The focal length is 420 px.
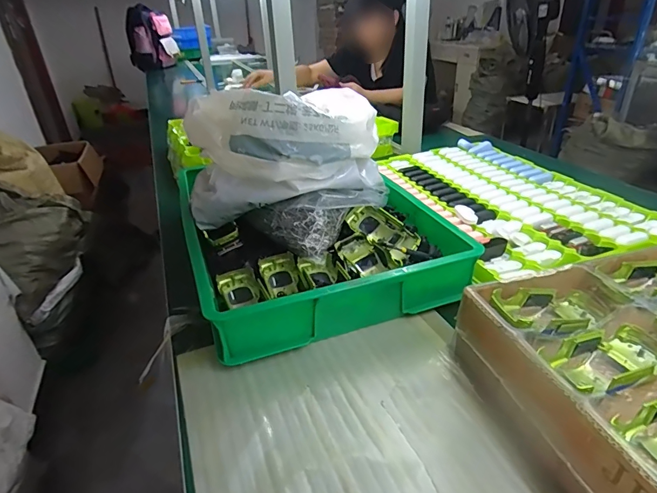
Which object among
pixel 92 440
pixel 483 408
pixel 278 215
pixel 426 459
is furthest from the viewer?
pixel 92 440

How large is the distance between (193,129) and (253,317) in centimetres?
32.7

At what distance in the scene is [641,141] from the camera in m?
2.11

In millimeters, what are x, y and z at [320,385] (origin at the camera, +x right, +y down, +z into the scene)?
(-8, 155, 469)

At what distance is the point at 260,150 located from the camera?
0.59 m

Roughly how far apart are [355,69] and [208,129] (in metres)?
1.46

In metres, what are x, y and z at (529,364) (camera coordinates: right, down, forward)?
(0.176, 0.103, 0.361)

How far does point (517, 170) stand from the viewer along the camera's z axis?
0.96m

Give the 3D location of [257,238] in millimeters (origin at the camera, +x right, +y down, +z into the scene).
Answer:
(-114, -12, 683)

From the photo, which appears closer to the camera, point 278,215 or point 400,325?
point 400,325

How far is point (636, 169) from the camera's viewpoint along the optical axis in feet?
7.21

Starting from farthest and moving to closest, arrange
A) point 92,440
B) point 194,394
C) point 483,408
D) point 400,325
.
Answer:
point 92,440
point 400,325
point 194,394
point 483,408

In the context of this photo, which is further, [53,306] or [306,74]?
[306,74]

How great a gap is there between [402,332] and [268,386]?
18.2cm

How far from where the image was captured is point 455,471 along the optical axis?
375 mm

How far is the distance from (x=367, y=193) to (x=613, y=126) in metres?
2.05

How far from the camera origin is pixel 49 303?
1.49 m

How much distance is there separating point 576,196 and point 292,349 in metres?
0.67

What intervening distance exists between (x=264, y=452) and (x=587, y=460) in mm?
271

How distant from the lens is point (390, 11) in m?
1.71

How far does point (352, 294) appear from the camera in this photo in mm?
507

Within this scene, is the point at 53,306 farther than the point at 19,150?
No

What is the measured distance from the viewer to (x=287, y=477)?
1.228 feet
